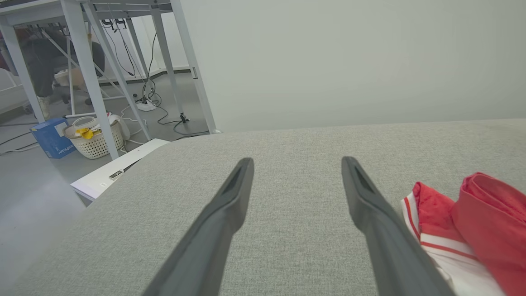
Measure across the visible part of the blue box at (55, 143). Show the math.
True size: about 19.4 cm
Edge pixels: (46, 120), (61, 157)
Size in the image = sqrt((61 - 46)^2 + (157 - 120)^2) = 40 px
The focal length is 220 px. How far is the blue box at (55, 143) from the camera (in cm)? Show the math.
Distance from the camera = focal length * true size / size in the image = 220 * 19.4 / 40 = 106.7 cm
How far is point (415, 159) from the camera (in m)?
0.300
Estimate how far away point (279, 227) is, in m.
0.229
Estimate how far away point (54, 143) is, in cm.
106.9
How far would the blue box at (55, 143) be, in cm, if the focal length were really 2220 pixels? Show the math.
Distance from the camera = focal length * true size / size in the image = 2220 * 19.4 / 40 = 1076.7 cm
